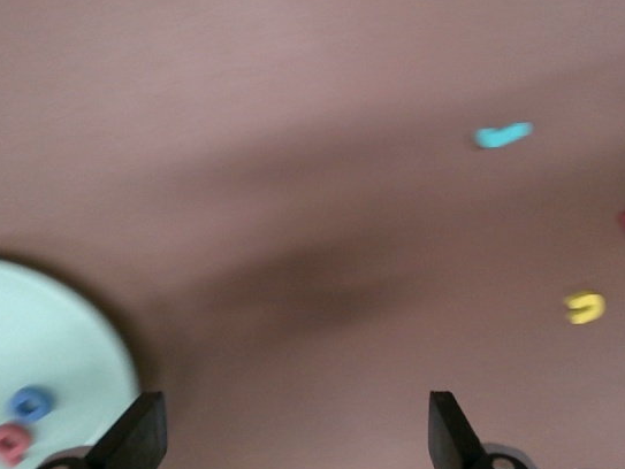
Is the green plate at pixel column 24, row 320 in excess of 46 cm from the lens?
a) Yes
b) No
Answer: b
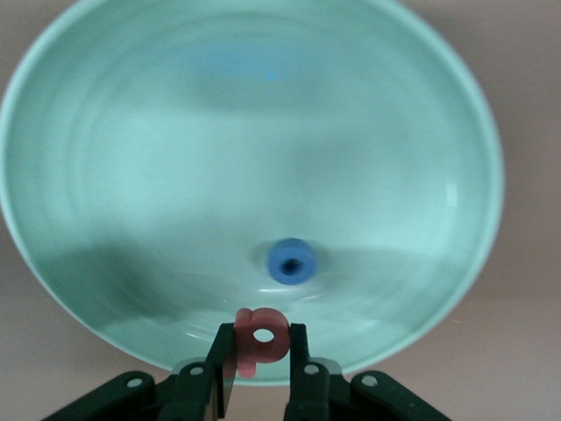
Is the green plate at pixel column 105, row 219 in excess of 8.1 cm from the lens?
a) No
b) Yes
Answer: b
